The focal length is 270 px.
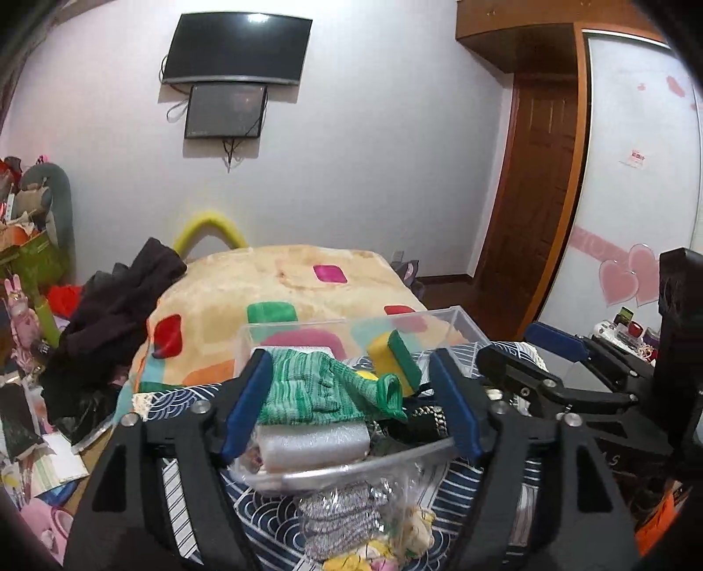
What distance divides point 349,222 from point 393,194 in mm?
354

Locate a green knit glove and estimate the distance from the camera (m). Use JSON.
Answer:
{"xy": [325, 393], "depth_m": 0.178}

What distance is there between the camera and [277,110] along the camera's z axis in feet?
3.831

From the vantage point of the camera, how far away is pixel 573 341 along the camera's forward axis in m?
0.150

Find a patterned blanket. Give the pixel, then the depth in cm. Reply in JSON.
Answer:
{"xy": [281, 286], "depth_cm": 63.9}

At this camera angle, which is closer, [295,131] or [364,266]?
[364,266]

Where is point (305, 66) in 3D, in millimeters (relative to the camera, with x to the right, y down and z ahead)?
(-254, -1174, 1090)

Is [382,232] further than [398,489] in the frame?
Yes

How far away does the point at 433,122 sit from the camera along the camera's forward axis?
1549 millimetres

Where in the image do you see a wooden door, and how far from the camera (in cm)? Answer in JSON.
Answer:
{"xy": [527, 176], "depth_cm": 165.8}

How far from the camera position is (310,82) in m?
1.151

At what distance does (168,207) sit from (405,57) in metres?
1.675

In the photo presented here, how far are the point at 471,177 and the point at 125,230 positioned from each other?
241.0 centimetres

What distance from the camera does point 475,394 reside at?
85 millimetres

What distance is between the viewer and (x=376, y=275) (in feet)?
2.761

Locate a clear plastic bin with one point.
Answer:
[466,323]

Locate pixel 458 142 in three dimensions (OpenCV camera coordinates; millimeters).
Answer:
(793, -1048, 1703)

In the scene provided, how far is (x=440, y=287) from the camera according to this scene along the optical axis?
2.199m

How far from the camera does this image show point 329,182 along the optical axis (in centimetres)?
148.5

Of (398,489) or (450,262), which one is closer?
(398,489)

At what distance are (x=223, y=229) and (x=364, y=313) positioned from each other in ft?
3.540

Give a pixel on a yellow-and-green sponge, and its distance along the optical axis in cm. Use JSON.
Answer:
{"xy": [396, 358], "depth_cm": 23.6}

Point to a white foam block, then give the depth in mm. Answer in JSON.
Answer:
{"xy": [312, 444], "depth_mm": 156}
